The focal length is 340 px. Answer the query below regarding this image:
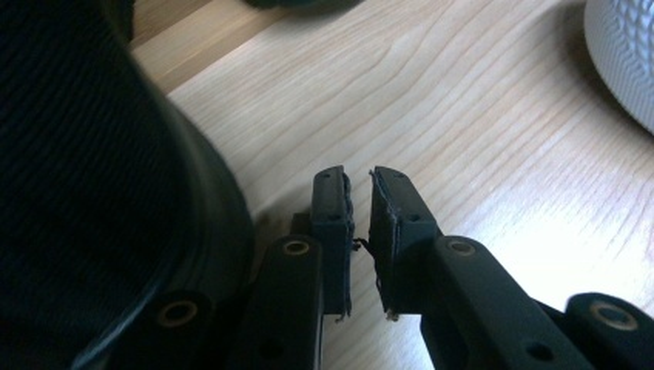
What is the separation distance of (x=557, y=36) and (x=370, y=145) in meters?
0.10

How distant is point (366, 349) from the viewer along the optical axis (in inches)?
4.55

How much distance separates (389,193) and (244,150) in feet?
0.25

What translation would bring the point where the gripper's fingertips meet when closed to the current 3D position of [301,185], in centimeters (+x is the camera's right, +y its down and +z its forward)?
(-2.0, -0.7, 2.0)

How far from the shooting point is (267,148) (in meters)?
0.14

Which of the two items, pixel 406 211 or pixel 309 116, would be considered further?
pixel 309 116

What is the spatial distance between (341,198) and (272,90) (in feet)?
0.26

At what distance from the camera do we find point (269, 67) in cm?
15.1

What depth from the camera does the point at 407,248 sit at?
7.6 centimetres

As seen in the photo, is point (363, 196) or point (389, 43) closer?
point (363, 196)

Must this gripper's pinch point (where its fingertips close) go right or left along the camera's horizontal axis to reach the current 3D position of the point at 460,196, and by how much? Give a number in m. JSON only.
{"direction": "right", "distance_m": 0.042}

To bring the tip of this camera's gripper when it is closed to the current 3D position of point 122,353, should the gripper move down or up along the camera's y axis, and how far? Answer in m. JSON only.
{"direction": "down", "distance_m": 0.017}

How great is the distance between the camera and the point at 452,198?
0.13 m

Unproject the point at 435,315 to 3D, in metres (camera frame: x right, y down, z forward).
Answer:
(0.024, 0.028, 0.073)

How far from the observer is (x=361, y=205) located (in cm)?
13.0

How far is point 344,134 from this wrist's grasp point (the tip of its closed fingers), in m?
0.04

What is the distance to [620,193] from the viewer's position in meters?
0.13

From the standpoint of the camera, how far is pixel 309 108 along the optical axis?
0.472 ft

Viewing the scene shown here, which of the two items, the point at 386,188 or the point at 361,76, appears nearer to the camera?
the point at 386,188

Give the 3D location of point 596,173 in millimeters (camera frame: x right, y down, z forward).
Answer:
(106, -5, 131)

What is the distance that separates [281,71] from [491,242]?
4.41 inches

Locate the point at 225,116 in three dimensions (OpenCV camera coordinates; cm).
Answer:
(-4.4, -3.0, 14.4)

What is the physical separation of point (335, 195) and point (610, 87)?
0.12m

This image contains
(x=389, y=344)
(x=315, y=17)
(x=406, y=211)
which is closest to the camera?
(x=406, y=211)

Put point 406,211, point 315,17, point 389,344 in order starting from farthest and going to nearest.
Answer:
point 315,17 → point 389,344 → point 406,211

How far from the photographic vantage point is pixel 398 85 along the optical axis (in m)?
0.15

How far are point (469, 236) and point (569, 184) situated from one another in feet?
0.15
